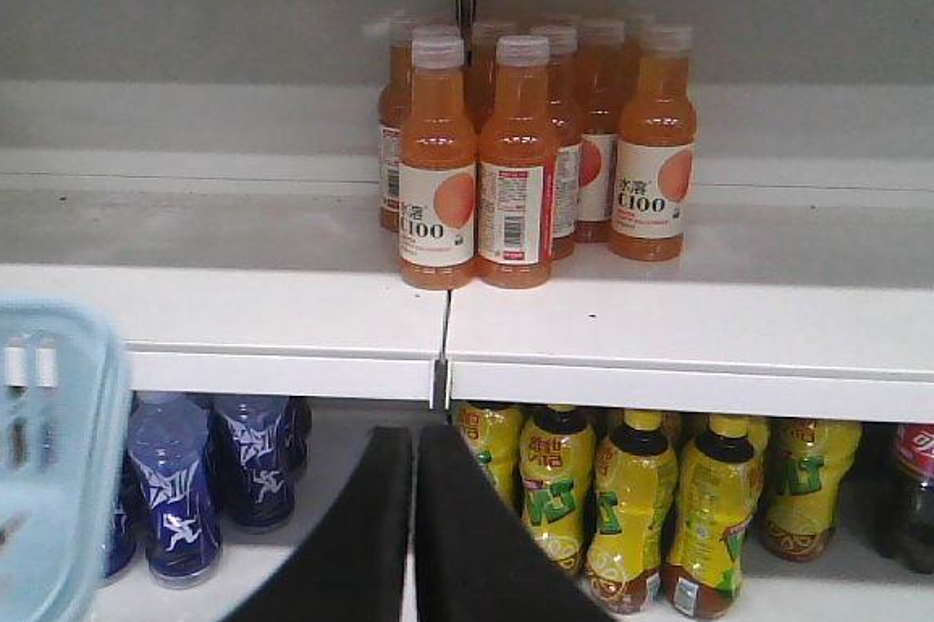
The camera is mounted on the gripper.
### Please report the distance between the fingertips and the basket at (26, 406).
About 36.0 centimeters from the basket at (26, 406).

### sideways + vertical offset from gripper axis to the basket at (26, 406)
The gripper should go 19.8 centimeters left and 13.8 centimeters down.

